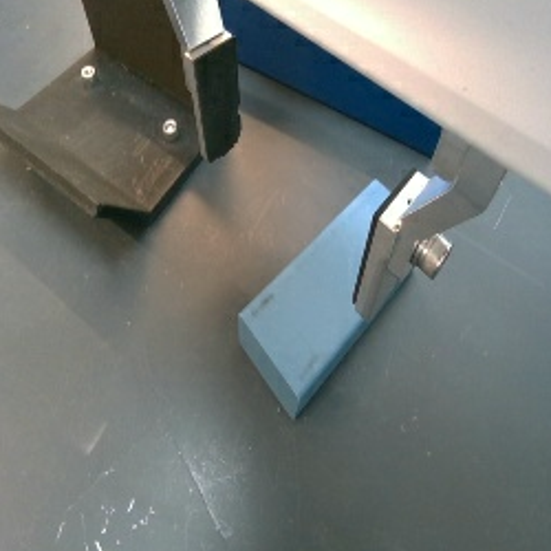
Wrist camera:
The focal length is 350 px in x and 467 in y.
<question>What depth would a depth sensor at the camera report for the surface at (206, 512)?</question>
<answer>The depth is 14.5 cm.</answer>
<question>distance camera the surface at (314, 459)</question>
<answer>15.7 cm from the camera.</answer>
<question>Distance of the surface at (281, 71) from the lens?</question>
<answer>About 25.8 cm from the camera.</answer>
<question>What depth would a depth sensor at the camera report for the surface at (377, 281)?</question>
<answer>11.9 cm.</answer>
<question>How far away from the viewer does the surface at (14, 292) sit?</question>
<answer>That's 18.1 cm.</answer>
<question>Need depth of the surface at (296, 492) from the camera.</question>
<answer>Estimated at 15.1 cm.</answer>
<question>Depth to the surface at (444, 71), please.</question>
<answer>Around 6.3 cm.</answer>
<question>How far is the surface at (281, 71) located from the surface at (377, 281)?</question>
<answer>Roughly 18.4 cm.</answer>
